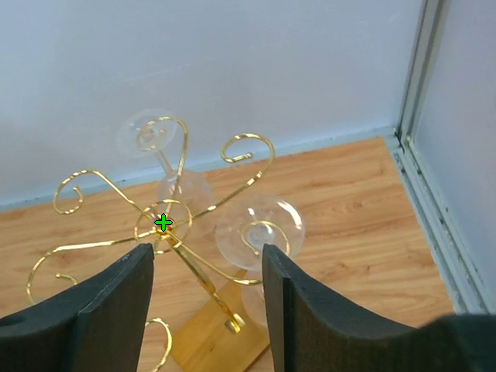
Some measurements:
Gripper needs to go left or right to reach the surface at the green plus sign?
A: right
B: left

B

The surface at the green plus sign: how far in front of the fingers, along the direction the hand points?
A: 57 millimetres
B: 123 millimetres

B

